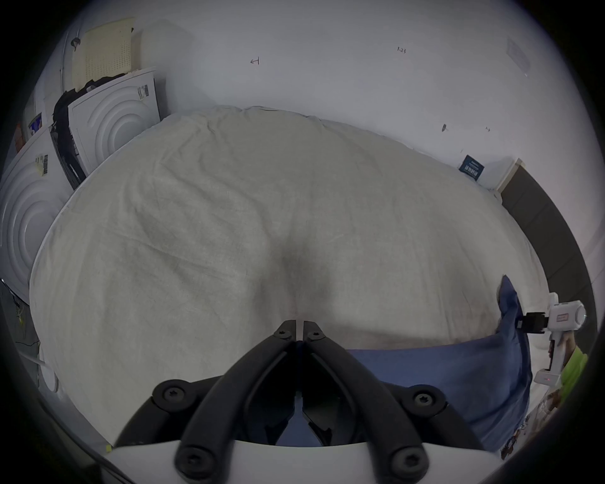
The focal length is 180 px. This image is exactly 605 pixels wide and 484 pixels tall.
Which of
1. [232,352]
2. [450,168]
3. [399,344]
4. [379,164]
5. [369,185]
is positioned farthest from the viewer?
[450,168]

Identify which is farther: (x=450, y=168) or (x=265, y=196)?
(x=450, y=168)

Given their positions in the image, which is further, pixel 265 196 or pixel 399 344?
pixel 265 196

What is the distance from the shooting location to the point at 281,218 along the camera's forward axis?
26.6 centimetres

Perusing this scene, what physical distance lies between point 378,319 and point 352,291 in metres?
0.050

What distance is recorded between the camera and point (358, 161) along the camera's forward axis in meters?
0.438

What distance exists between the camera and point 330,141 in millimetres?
499

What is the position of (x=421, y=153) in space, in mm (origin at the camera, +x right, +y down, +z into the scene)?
(581, -438, 678)

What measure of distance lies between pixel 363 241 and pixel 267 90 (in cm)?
88.6

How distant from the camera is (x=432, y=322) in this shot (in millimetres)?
199

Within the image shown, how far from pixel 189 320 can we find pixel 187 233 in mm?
128

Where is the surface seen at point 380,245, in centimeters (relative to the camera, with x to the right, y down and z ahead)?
(12.3, 0.4, 26.7)

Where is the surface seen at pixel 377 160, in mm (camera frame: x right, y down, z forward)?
(223, -245, 469)

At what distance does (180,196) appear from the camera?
267 millimetres

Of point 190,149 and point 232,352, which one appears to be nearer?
point 232,352

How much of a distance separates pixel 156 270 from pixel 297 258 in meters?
0.196

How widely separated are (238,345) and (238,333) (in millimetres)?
13

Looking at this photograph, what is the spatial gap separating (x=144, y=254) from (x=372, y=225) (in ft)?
1.205

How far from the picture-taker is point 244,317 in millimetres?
178

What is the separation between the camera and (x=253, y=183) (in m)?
0.310

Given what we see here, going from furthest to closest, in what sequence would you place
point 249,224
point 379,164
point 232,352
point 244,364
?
point 379,164
point 249,224
point 232,352
point 244,364

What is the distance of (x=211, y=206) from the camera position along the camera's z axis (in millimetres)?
262

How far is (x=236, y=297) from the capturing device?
18.9 centimetres
